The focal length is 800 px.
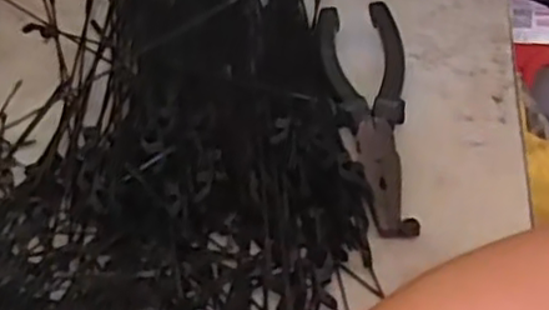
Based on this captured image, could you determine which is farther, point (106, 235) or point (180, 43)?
point (180, 43)

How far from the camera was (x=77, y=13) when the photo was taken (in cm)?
56.5

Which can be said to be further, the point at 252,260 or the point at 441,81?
the point at 441,81

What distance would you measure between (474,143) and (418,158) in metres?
0.037

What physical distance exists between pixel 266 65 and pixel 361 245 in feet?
0.443

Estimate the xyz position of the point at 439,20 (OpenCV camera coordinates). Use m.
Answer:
(0.113, -0.092, 0.539)

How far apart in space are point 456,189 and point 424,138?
0.040m

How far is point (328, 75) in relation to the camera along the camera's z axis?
477 mm

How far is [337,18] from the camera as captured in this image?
20.54 inches

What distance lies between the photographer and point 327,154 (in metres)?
0.432

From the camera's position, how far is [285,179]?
1.393 feet

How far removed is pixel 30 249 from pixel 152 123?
0.095m

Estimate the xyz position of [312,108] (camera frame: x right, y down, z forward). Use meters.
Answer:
(0.022, -0.027, 0.452)

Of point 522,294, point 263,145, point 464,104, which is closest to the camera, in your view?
point 522,294

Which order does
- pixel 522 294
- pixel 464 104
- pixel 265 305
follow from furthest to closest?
pixel 464 104 > pixel 265 305 > pixel 522 294

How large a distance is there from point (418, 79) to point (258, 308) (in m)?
0.192

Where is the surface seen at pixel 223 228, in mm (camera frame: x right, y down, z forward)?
(-26, 38, 415)

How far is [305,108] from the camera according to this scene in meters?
0.449

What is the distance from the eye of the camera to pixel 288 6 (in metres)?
0.544

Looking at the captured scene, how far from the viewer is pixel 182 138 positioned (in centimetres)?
44.3

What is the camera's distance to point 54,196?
434 mm

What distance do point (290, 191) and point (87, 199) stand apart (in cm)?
10.6
